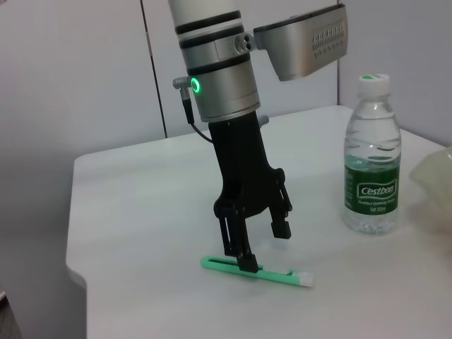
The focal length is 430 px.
The bottle, length end to end (inches)?

7.0 inches

Please tell me the depth of the knife as seen from the camera. In inches, please.

16.6 inches

